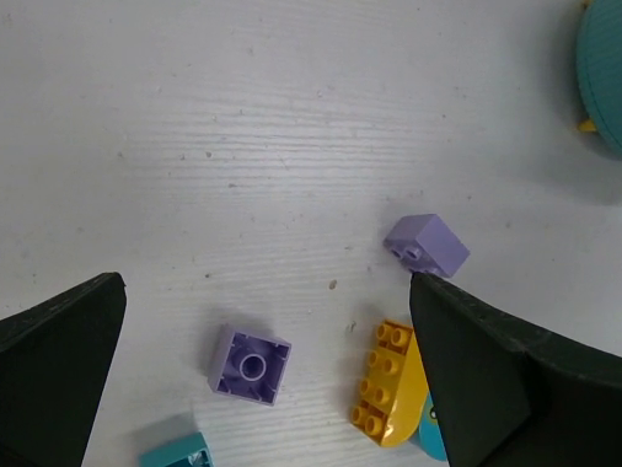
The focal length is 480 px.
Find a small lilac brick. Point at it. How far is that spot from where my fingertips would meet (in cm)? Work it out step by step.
Where the fingertips would meet: pixel (263, 283), depth ≈ 14.9 cm
Small lilac brick: pixel (424, 245), depth ≈ 25.6 cm
Ahead = object depth - fingertip depth = 25.6 - 14.9 = 10.7 cm
Right of the fingertips ≈ 8.1 cm
Down from the fingertips ≈ -0.8 cm
Straight-line distance = sqrt(ahead^2 + right^2 + down^2) = sqrt(10.7^2 + 8.1^2 + (-0.8)^2) = 13.4 cm
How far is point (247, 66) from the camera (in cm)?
25.9
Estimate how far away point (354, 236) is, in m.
0.277
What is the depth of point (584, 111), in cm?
33.5
